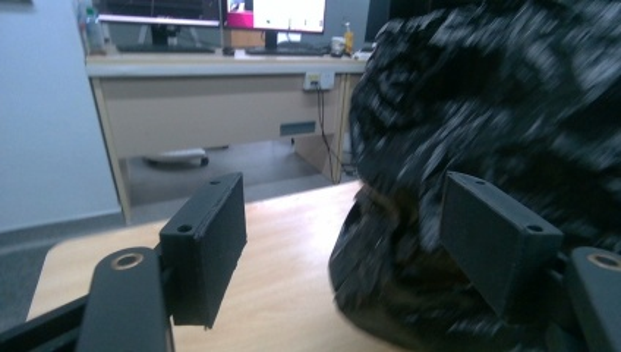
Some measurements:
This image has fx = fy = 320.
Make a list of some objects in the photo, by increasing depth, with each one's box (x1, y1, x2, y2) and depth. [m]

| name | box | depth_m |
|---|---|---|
| office desk | [29, 182, 400, 352] | 0.386 |
| clear plastic bottle | [85, 7, 105, 54] | 1.213 |
| office desk | [86, 51, 365, 221] | 1.347 |
| white power socket | [303, 72, 335, 91] | 1.621 |
| white mug | [331, 37, 344, 56] | 1.963 |
| yellow bottle | [344, 22, 353, 56] | 2.194 |

